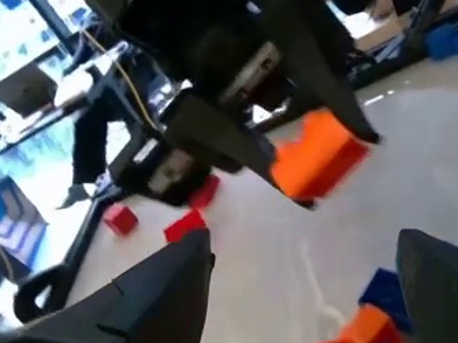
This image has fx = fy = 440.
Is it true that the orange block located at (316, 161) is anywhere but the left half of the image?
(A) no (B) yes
(B) yes
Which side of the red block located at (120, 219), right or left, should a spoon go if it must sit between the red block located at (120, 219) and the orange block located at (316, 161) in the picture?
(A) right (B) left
(A) right
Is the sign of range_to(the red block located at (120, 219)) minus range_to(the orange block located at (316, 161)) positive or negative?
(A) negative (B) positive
(B) positive
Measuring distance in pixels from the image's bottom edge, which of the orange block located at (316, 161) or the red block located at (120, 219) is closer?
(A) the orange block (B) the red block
(B) the red block
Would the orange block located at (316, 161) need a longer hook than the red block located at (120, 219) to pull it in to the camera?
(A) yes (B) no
(B) no
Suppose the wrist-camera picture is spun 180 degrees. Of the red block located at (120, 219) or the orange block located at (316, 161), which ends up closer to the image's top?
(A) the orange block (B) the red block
(B) the red block
